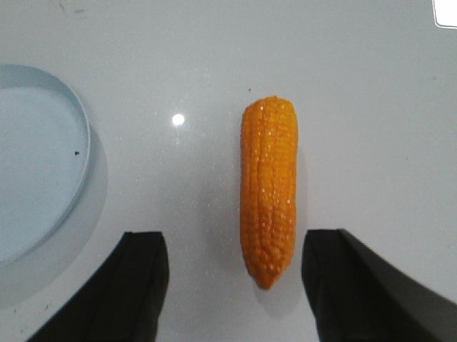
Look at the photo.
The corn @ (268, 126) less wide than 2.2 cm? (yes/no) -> no
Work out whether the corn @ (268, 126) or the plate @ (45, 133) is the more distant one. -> The plate is the farther one.
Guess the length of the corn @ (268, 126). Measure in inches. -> I'd guess 5.4 in.
